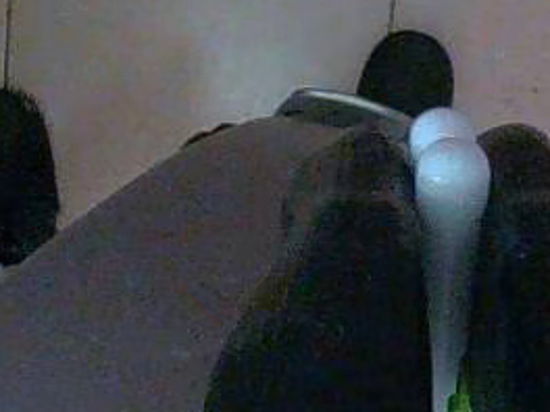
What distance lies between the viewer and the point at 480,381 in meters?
0.084

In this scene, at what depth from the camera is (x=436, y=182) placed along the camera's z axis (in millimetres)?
81

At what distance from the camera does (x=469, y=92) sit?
627 mm

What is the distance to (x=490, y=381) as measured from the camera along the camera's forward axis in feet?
0.255

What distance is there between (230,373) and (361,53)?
58.3cm

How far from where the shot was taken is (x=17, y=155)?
25.59 inches

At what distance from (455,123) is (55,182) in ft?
2.020

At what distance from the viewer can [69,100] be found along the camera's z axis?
666mm

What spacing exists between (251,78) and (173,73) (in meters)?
0.060

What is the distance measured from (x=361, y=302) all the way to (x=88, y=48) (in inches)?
24.52

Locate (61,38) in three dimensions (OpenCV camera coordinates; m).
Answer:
(-0.164, -0.131, 0.656)

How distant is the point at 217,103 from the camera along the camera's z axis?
65.1 cm

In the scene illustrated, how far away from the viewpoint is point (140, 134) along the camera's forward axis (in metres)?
0.664

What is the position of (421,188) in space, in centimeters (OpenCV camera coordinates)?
(1.5, -0.2, 8.2)

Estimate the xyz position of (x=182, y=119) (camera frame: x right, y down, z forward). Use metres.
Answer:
(-0.071, -0.069, 0.658)

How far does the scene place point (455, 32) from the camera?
618 mm

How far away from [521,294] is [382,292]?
12mm
